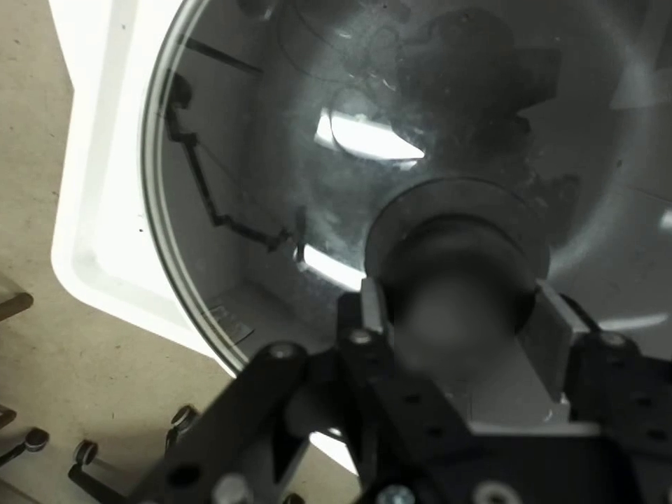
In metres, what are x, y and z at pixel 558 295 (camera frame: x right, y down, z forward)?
(0.066, 0.013, 0.151)

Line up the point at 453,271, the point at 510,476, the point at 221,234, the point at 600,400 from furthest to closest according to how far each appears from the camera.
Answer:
the point at 221,234
the point at 453,271
the point at 600,400
the point at 510,476

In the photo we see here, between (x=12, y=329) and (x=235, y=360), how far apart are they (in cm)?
145.9

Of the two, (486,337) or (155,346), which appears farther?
(155,346)

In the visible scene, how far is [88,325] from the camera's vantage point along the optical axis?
4.482ft

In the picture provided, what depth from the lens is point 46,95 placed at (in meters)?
1.112

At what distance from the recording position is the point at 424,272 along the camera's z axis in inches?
5.97

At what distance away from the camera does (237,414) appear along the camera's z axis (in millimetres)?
100

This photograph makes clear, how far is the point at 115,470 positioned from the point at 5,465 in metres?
0.395

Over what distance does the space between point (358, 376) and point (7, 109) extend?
1.303 metres

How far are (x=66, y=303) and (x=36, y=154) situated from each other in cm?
39.0

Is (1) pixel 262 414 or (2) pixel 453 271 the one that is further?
(2) pixel 453 271

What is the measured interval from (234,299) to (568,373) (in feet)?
0.521

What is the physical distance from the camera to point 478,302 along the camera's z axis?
0.496 feet

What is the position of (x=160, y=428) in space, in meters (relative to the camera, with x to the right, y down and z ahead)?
(-0.494, 0.500, 1.472)

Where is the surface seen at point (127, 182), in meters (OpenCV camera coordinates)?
(-0.137, -0.046, 0.344)

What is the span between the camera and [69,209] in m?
0.335

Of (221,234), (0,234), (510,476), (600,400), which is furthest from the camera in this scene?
(0,234)

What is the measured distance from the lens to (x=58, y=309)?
1364mm

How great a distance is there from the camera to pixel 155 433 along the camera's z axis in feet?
4.870

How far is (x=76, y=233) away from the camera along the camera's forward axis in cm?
34.7

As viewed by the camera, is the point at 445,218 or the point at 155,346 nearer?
the point at 445,218

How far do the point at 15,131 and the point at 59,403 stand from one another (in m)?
0.794
